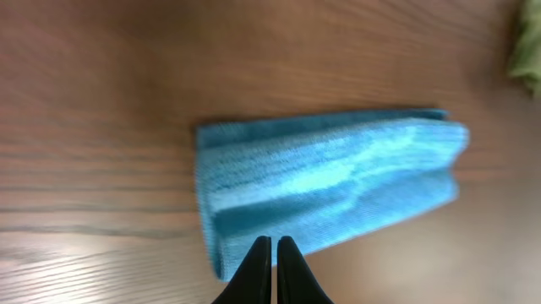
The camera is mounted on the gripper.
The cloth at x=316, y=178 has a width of 12 cm.
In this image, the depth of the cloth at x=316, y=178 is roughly 24 cm.
